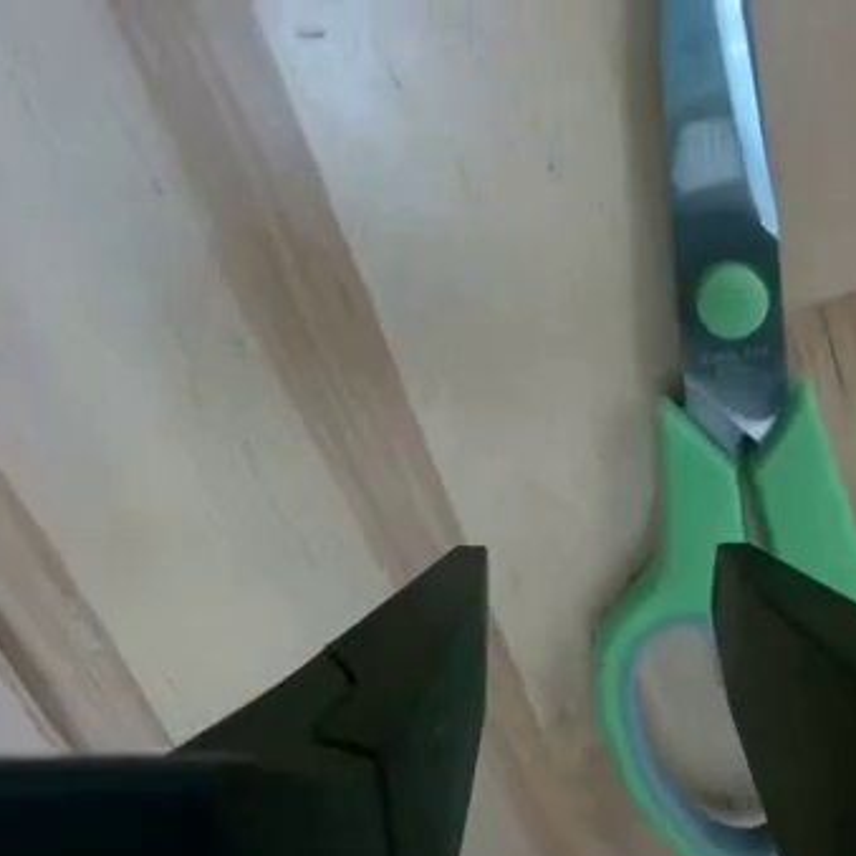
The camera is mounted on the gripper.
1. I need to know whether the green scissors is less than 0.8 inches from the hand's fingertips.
no
